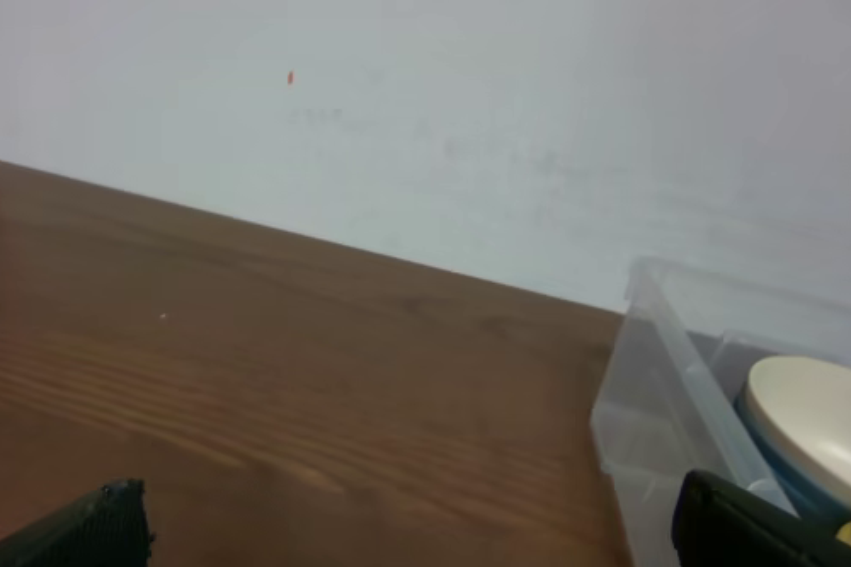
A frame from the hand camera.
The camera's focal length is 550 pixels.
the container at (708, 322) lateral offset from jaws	23.5 centimetres to the right.
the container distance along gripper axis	30.0 centimetres.
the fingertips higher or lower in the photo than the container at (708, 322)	Lower.
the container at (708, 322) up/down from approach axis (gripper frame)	12.2 centimetres down.
